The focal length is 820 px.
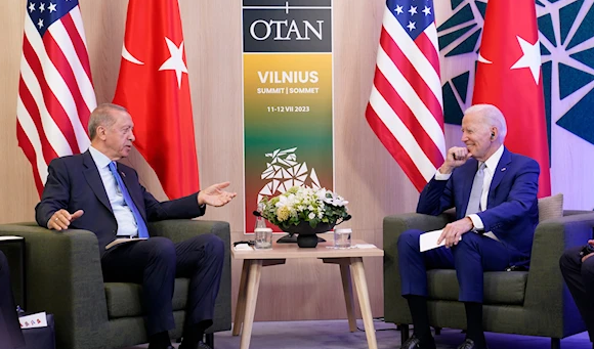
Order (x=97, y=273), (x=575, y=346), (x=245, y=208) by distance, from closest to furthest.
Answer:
(x=97, y=273) → (x=575, y=346) → (x=245, y=208)

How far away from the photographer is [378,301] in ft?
18.1

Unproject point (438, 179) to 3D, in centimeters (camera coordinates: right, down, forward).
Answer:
(78, 3, 453)

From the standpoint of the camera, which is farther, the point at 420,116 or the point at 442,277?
the point at 420,116

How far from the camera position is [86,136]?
16.0 ft

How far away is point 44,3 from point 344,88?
196 centimetres

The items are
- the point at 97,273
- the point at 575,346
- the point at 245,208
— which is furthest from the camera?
the point at 245,208

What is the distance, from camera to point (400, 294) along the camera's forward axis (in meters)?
4.41

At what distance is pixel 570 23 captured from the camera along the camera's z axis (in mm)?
5416

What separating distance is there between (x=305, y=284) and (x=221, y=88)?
1419 mm

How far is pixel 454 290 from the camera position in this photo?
4.13m

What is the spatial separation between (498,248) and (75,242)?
2065 millimetres

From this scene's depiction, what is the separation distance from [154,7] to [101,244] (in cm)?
160

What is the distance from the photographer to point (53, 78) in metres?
4.77

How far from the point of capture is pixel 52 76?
15.7 ft

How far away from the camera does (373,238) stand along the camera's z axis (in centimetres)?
550

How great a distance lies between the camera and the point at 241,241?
522 cm

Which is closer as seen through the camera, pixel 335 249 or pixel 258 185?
pixel 335 249

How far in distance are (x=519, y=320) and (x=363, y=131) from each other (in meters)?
1.94

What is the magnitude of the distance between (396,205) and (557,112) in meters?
1.22

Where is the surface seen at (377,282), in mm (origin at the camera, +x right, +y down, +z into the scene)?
(541, 731, 5516)

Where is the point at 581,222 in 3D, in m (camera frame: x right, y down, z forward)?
(1.37, 0.23, 3.96)

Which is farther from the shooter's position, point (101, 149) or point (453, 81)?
point (453, 81)
